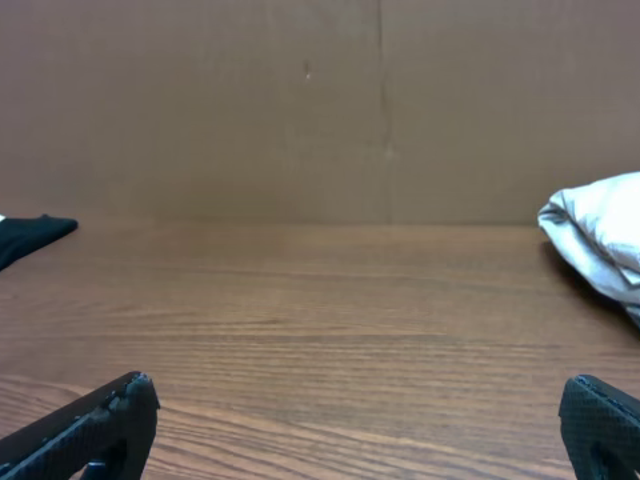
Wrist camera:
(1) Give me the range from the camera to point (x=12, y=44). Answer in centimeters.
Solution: 69.7 centimeters.
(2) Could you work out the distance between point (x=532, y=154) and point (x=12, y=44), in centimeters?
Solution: 78.1 centimeters.
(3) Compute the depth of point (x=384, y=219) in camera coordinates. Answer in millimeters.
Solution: 644 millimeters.
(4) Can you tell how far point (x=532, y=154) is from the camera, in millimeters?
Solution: 533 millimeters.
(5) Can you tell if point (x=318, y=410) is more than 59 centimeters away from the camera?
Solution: No.
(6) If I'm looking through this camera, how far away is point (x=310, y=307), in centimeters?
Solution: 46.9 centimeters.
